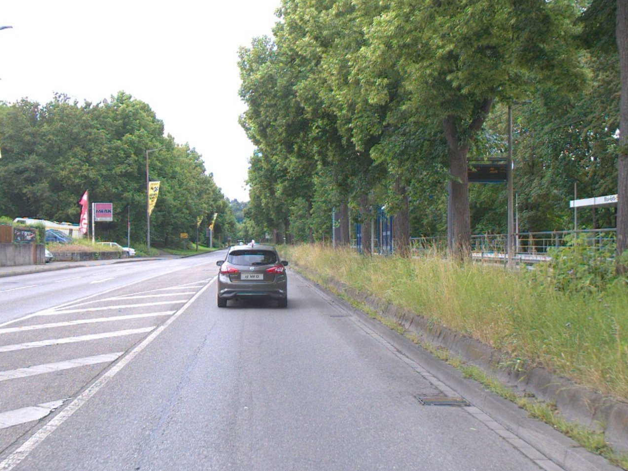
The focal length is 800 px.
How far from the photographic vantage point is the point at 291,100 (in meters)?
25.7

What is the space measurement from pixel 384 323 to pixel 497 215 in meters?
52.0

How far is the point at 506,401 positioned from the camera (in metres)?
7.41

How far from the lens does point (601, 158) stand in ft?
129

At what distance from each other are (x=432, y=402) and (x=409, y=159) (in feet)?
41.9

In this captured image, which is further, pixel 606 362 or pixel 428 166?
pixel 428 166

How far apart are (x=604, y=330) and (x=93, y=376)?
18.2 ft

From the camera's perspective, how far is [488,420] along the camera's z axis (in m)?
7.25

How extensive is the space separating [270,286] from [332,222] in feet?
106

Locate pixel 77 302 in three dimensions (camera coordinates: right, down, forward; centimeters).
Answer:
(-620, 168, 2062)

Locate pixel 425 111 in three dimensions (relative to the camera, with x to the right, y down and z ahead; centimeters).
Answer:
(212, -226, 1546)

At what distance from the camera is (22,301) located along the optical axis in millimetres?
20474

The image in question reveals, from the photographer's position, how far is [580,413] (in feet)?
22.2

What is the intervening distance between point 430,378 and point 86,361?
4.39 metres

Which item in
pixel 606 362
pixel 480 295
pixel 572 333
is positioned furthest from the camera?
pixel 480 295

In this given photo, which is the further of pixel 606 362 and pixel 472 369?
pixel 472 369

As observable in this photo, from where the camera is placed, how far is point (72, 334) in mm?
13433

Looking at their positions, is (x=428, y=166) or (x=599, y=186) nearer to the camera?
(x=428, y=166)

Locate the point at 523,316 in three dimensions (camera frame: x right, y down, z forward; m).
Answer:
(2.19, 0.81, 8.52)

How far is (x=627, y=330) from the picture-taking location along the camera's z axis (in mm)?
6747

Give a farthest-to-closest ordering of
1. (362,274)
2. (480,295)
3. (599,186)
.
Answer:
(599,186), (362,274), (480,295)

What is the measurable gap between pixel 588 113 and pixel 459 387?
3475 cm

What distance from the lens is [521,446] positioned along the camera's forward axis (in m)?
6.24
